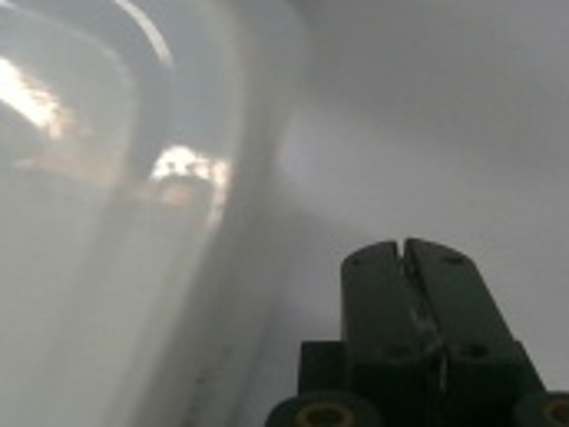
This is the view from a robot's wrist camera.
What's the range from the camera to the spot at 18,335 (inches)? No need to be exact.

6 inches from the camera.

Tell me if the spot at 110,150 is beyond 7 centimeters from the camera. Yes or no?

yes

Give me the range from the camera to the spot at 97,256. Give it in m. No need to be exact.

The camera is 0.16 meters from the spot at 97,256.

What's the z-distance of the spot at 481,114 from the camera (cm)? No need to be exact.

The spot at 481,114 sits about 16 centimeters away.

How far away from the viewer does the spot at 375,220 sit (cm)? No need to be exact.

Close to 15 centimeters.

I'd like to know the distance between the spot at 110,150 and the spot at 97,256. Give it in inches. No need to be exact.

Best guess: 1 inch.

